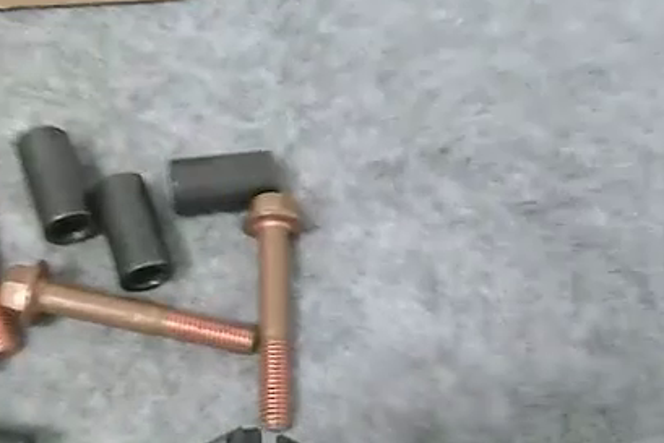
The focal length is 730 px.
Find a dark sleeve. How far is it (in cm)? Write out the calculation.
Pixel: (221, 184)
Edge pixels: (225, 155), (230, 212)
Size in pixels = √((230 - 225)² + (212 - 155)²) = 57 px
Physical size ≈ 1.8 cm
Distance from the camera = focal length × physical size / size in pixels = 730 × 1.8 / 57 = 23.1 cm
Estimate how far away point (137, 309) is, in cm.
22.1
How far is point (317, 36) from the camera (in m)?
0.279
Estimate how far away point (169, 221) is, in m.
0.244
